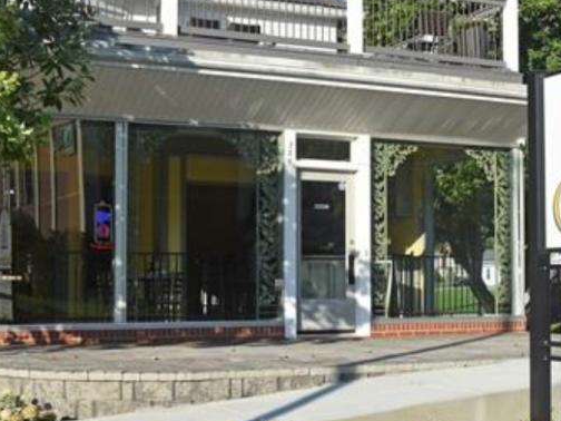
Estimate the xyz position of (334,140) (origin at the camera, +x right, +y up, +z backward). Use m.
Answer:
(0.74, 0.95, -14.79)

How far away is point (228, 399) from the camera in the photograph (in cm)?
958

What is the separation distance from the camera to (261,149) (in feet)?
47.1

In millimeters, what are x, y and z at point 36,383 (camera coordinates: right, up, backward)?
(-2124, -1512, -9572)

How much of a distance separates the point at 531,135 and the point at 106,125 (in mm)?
8317

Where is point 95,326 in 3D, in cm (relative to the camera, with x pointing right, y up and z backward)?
(-224, -141, -1328)

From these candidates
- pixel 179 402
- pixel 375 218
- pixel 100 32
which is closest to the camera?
pixel 179 402

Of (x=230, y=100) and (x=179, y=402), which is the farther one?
(x=230, y=100)

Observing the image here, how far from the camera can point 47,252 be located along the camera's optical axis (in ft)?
43.5

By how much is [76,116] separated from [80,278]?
198 cm

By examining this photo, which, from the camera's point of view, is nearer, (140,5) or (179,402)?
(179,402)

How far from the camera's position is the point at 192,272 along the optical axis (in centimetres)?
1403

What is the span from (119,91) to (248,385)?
4881 millimetres

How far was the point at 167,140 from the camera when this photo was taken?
1394 centimetres

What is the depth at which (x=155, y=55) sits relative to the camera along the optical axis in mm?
12744

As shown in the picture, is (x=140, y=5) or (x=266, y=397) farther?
(x=140, y=5)

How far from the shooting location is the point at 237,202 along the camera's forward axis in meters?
14.4

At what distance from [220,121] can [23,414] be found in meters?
5.93

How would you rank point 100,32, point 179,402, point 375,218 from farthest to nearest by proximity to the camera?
point 375,218, point 100,32, point 179,402

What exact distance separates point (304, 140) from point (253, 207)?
3.80 feet

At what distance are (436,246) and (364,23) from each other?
130 inches

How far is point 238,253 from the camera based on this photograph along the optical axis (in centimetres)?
1431

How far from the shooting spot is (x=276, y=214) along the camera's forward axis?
567 inches
